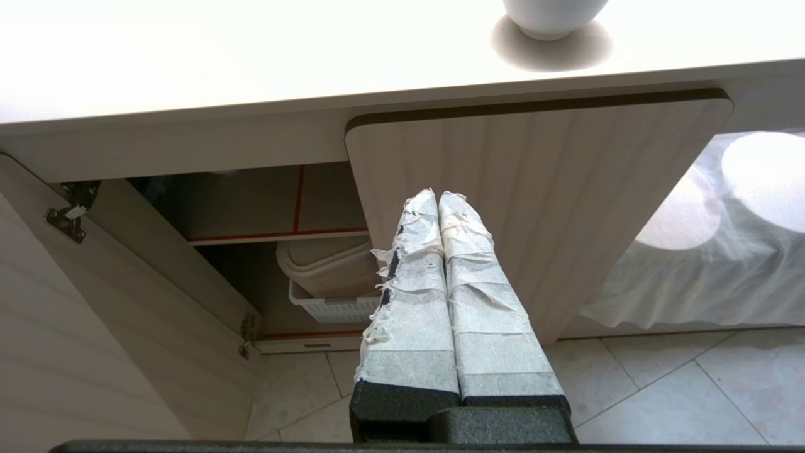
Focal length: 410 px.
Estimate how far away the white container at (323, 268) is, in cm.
91.2
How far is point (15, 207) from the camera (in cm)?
46.6
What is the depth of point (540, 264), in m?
0.713
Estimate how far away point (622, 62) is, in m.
0.389
